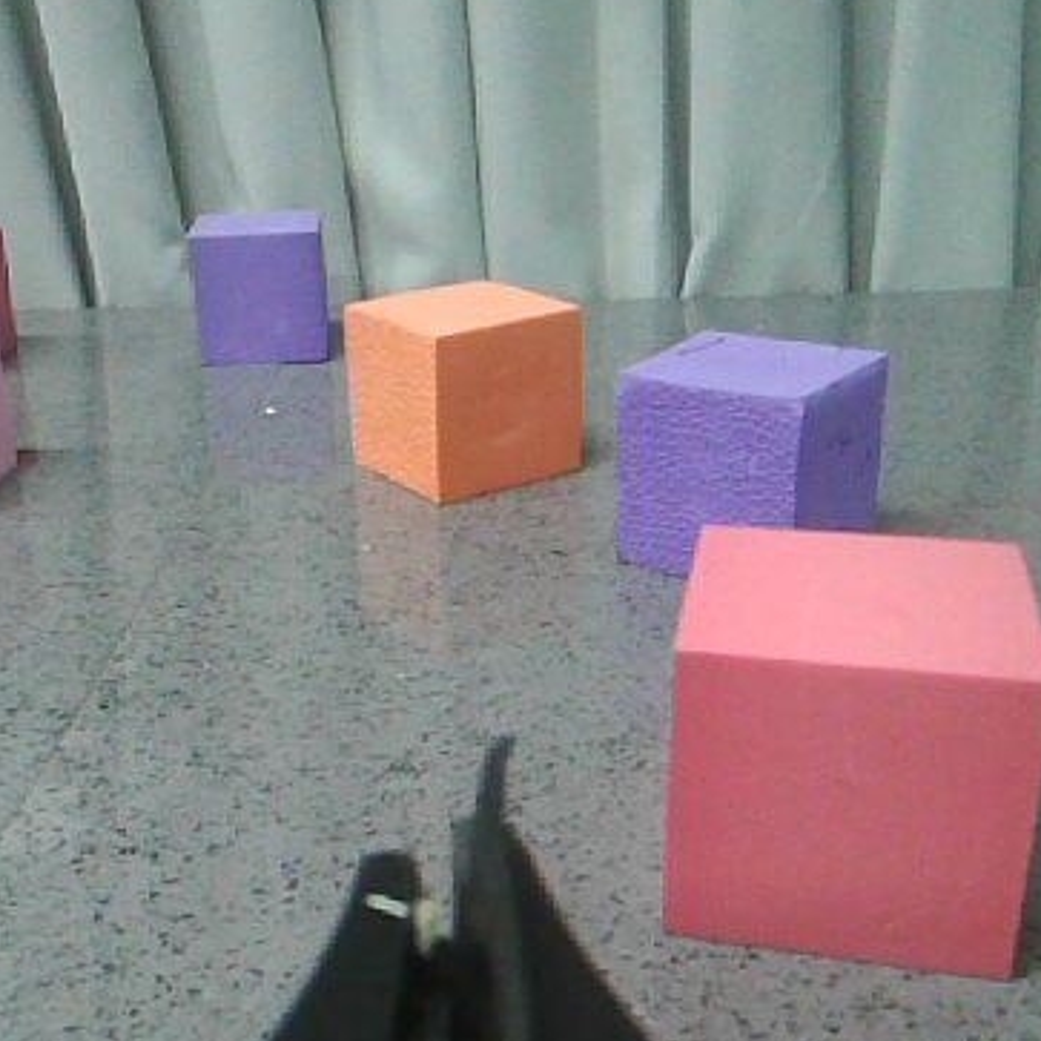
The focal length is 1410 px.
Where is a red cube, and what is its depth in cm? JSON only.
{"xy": [867, 686], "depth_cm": 23.5}
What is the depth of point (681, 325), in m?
0.705
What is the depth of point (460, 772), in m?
0.320
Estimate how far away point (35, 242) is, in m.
0.766
